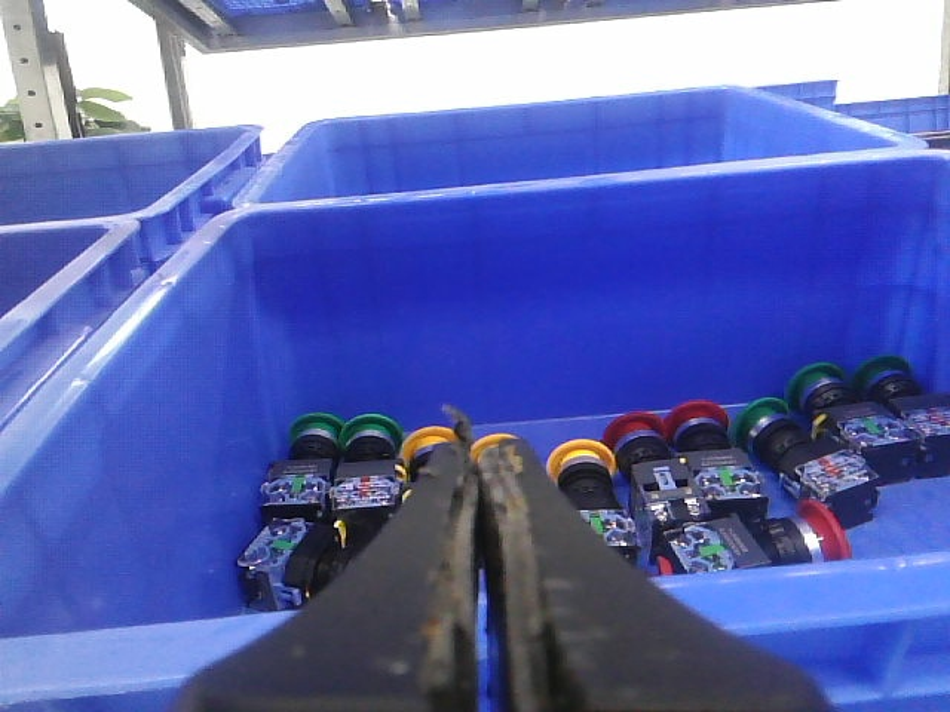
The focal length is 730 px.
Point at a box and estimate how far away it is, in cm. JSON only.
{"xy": [690, 129], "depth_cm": 72.6}
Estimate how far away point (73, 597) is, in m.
0.214
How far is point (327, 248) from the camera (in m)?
0.418
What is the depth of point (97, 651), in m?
0.138
